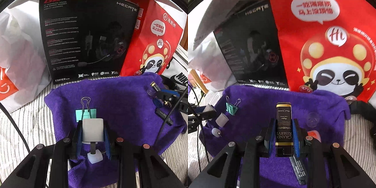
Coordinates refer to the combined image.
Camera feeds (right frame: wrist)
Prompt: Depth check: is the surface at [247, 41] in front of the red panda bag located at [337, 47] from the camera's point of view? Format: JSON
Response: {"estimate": false}

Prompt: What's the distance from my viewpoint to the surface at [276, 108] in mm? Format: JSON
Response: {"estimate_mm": 128}

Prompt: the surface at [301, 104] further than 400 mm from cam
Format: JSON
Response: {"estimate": false}

